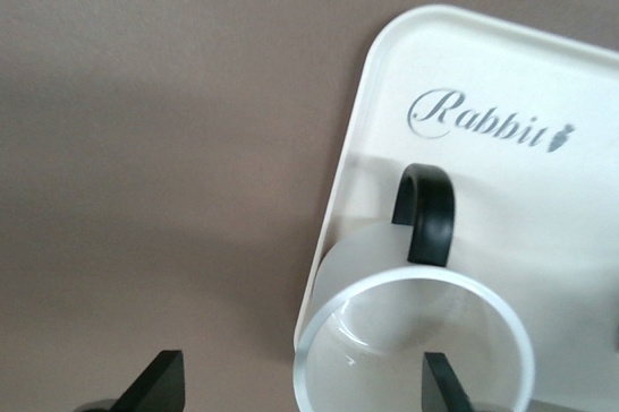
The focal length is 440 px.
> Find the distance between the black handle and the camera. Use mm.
~174 mm
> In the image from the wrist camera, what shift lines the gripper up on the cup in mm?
right: 44 mm, then up: 1 mm
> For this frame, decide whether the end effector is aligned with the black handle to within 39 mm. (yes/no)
no
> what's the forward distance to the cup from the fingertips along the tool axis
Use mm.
~92 mm
